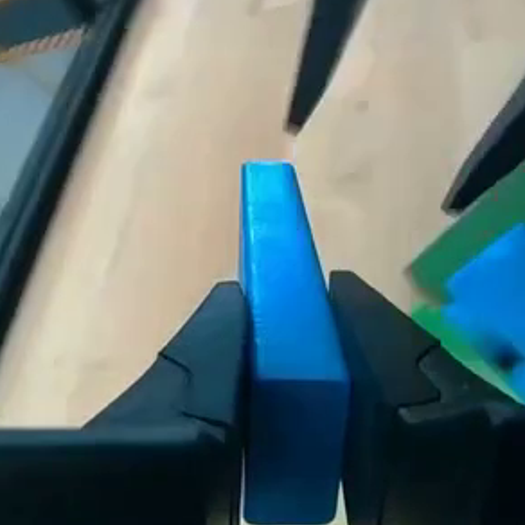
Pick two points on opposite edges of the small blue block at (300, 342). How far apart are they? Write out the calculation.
Physical size ≈ 1.2 cm
Endpoints: (252, 344), (336, 342)
Apparent size = √((336 - 252)² + (344 - 342)²) = 84 px
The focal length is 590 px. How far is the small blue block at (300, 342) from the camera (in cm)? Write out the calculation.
Distance = focal length · physical size / apparent size = 590 · 1.2 / 84 = 8.4 cm
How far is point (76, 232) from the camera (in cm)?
37.2
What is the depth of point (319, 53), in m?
0.155
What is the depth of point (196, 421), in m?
0.060
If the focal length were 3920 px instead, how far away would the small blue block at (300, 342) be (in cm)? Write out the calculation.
Distance = focal length · physical size / apparent size = 3920 · 1.2 / 84 = 56.0 cm
